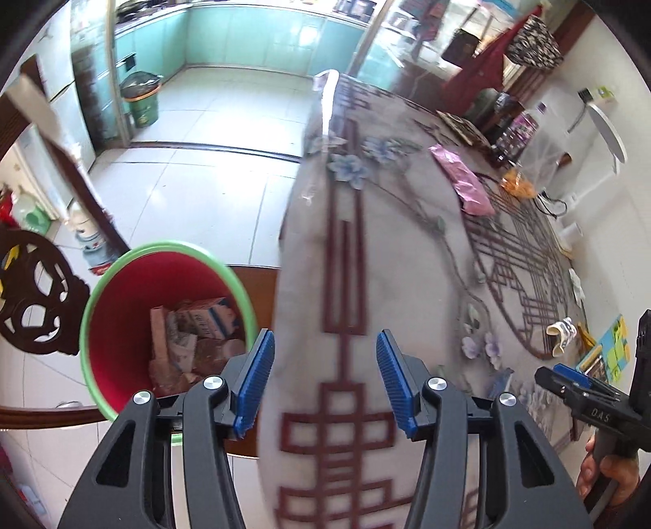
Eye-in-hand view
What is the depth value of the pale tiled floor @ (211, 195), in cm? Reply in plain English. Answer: The camera sees the pale tiled floor @ (211, 195) at a depth of 108.9 cm.
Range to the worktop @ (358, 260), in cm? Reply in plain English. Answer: The photo places the worktop @ (358, 260) at a depth of 25.6 cm.
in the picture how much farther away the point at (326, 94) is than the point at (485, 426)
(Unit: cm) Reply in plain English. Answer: In this image, the point at (326, 94) is behind the point at (485, 426) by roughly 34.7 cm.
